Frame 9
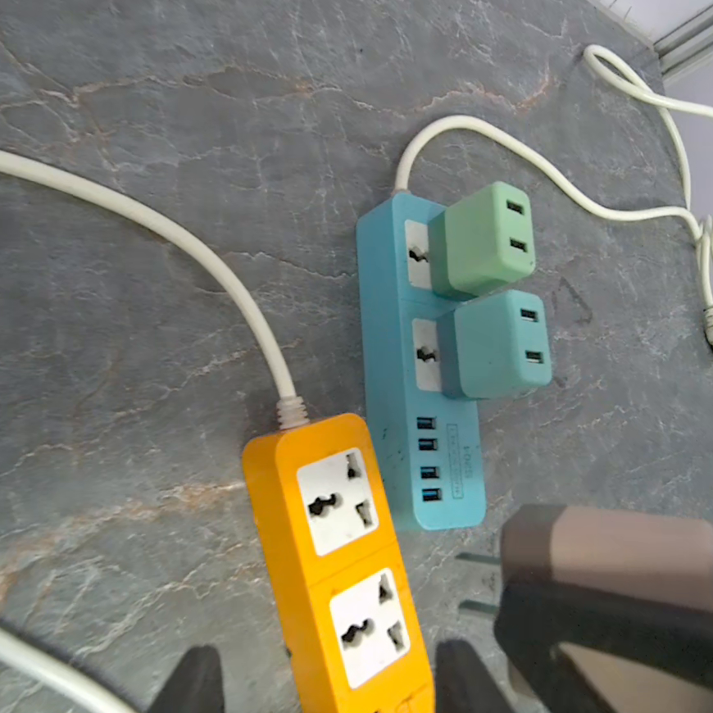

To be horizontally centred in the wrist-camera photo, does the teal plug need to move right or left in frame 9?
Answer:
left
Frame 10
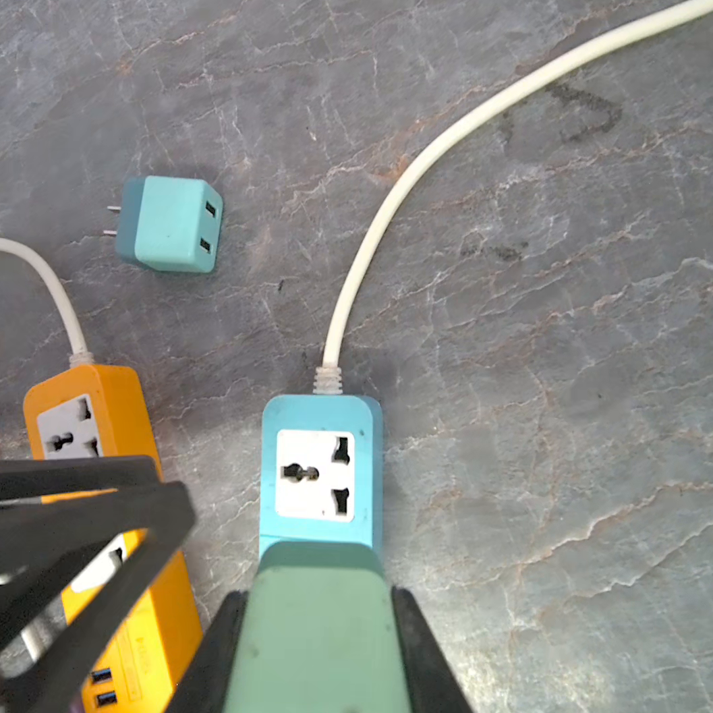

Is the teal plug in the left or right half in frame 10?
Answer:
left
